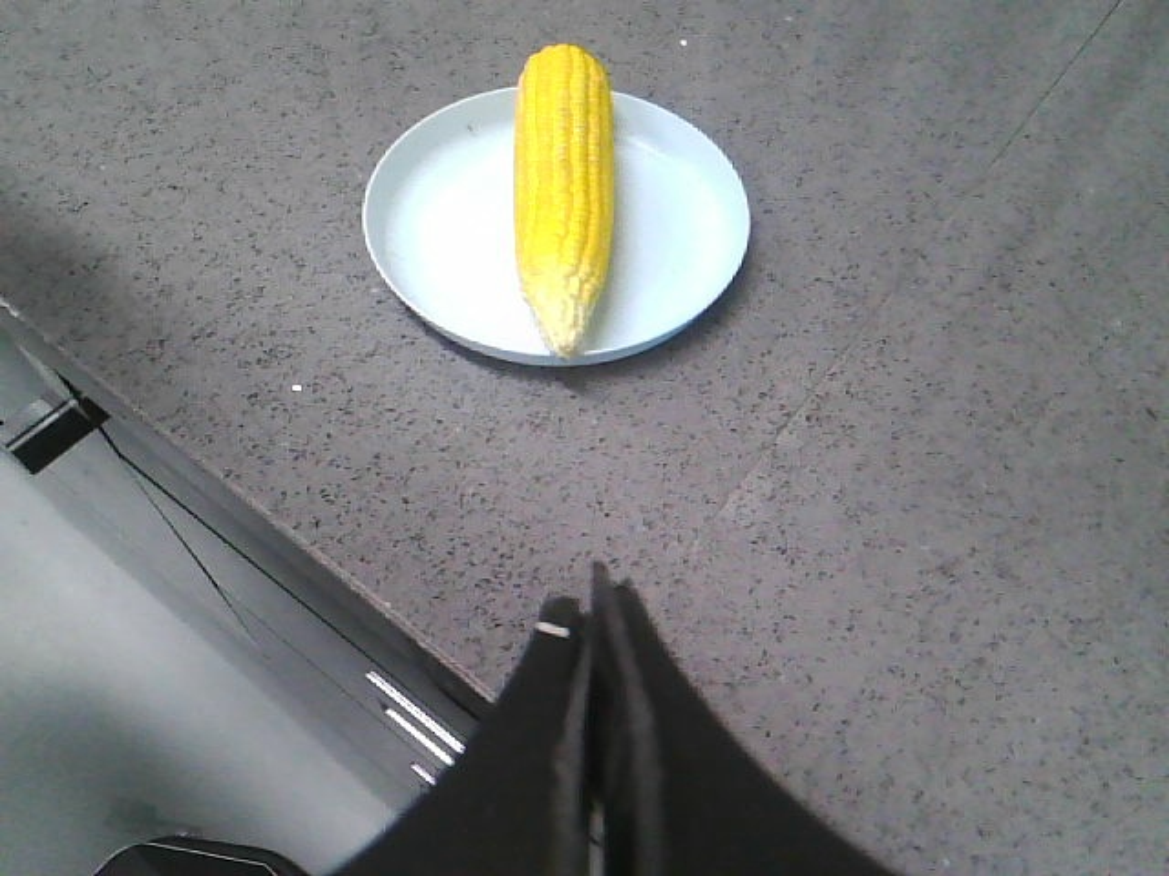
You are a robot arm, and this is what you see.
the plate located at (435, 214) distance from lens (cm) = 44.7
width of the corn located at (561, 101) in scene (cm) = 4.3
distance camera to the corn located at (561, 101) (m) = 0.424
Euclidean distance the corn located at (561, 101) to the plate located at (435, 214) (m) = 0.082
